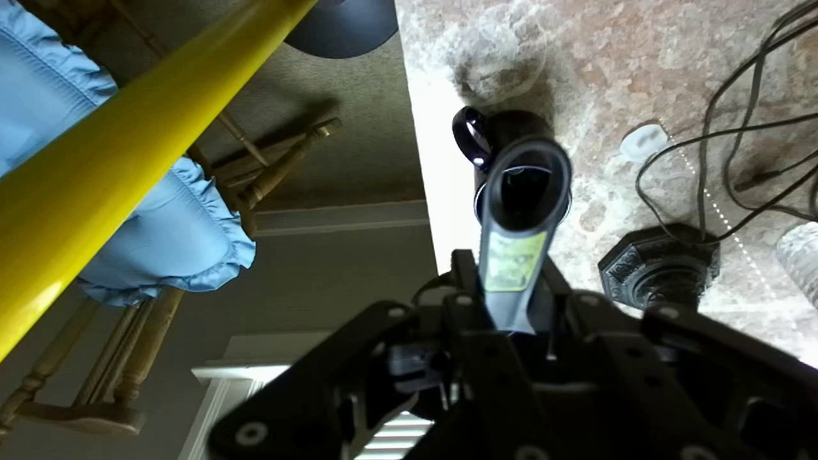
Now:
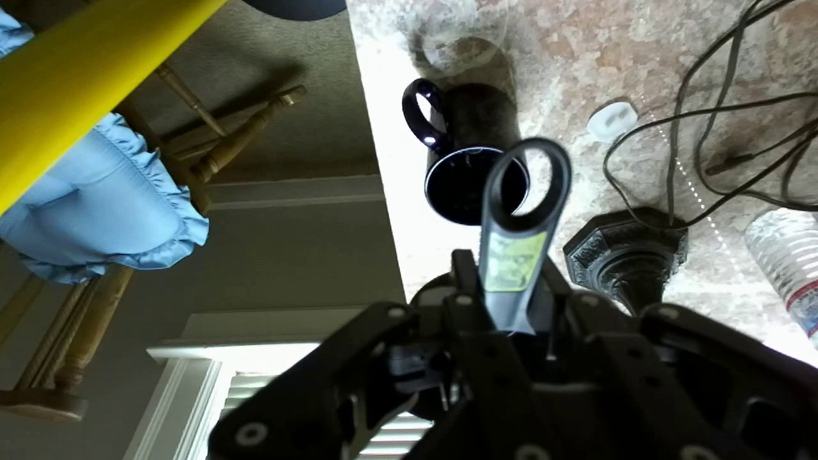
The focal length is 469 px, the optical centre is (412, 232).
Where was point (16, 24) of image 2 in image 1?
[96, 67]
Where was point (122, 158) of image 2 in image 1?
[180, 186]
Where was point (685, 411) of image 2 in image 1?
on the gripper
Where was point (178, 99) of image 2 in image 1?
[225, 132]
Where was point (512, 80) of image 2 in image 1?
[549, 106]
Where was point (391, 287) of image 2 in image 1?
hidden
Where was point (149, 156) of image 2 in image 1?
[206, 183]
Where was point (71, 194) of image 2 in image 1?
[131, 220]
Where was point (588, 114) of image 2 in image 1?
[620, 135]
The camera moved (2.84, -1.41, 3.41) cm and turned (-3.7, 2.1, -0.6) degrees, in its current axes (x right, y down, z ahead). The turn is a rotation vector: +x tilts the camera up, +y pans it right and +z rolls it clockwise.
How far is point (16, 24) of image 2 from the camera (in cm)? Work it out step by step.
In image 1: (96, 67)
Lens distortion: small
Without the rotation = (96, 67) rotated by (3.7, -2.1, 0.6) degrees = (64, 24)
Shift in x = 64 - 16 = 48 px
Pixels from centre = 64 - 412 = -348 px
Depth = (focal length * move right - pixels from centre * move ahead) / shift = (469 * 2.84 - (-348) * 3.41) / 48 = (1331.96 - (-1186.68)) / 48 = 2518.64 / 48 = 52.5 cm
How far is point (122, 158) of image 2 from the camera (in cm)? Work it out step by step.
In image 1: (180, 186)
Lens distortion: small
Without the rotation = (180, 186) rotated by (3.7, -2.1, 0.6) degrees = (157, 151)
Shift in x = 157 - 122 = 35 px
Pixels from centre = 157 - 412 = -255 px
Depth = (focal length * move right - pixels from centre * move ahead) / shift = (469 * 2.84 - (-255) * 3.41) / 35 = (1331.96 - (-869.55)) / 35 = 2201.51 / 35 = 62.9 cm
